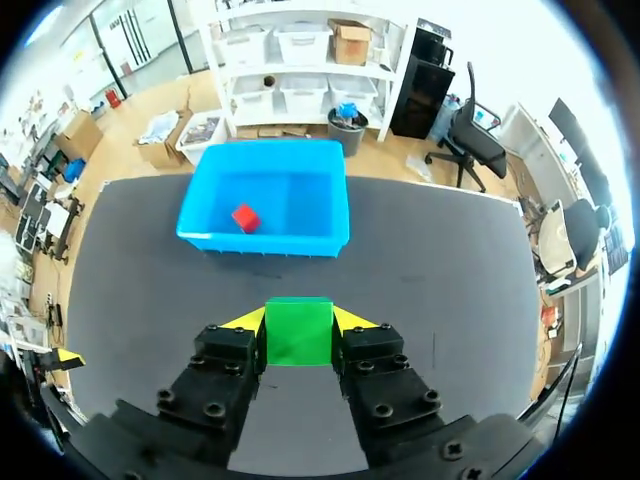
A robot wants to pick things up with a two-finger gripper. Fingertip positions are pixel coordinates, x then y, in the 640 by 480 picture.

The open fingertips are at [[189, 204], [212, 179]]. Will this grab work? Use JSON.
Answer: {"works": false, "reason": "slips"}

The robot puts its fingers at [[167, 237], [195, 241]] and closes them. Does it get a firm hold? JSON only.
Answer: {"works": false, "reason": "finger_hits_object"}

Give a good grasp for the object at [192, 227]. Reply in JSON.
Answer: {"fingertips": [[251, 260], [253, 233]]}

